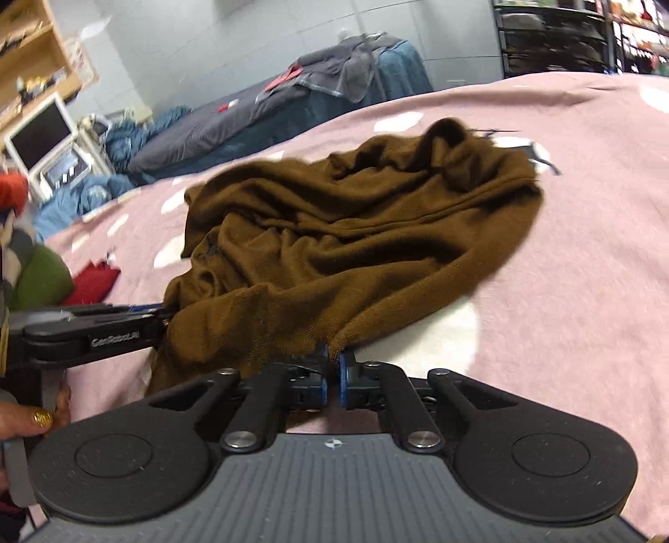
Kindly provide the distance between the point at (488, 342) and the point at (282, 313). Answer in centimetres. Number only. 11.5
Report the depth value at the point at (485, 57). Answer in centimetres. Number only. 97.3
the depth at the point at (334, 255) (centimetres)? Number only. 20.9
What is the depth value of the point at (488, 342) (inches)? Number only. 5.5
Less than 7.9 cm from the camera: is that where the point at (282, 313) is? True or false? False
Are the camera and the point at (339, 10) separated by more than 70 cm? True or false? True
